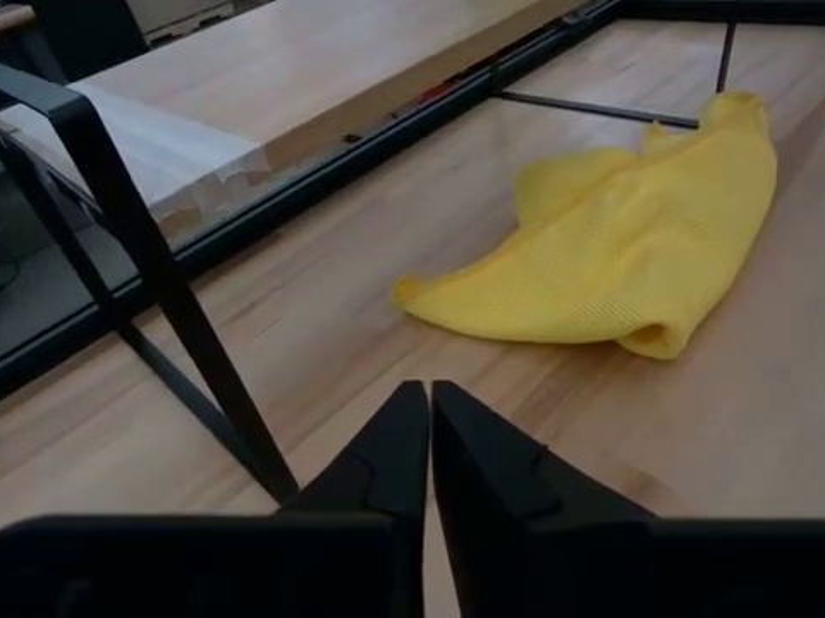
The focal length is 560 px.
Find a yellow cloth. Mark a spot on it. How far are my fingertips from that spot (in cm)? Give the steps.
Where the fingertips would meet: at (433, 411), depth ≈ 11.0 cm
Yellow cloth: at (616, 265), depth ≈ 27.7 cm
Ahead = object depth − fingertip depth = 27.7 − 11.0 = 16.7 cm
Right of the fingertips ≈ 10.7 cm
Down from the fingertips ≈ -4.4 cm
Straight-line distance = √(ahead² + right² + down²) = √(16.7² + 10.7² + (-4.4)²) = 20.3 cm
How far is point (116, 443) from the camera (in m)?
0.294
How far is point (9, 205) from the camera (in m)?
2.613
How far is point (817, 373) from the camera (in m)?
0.241
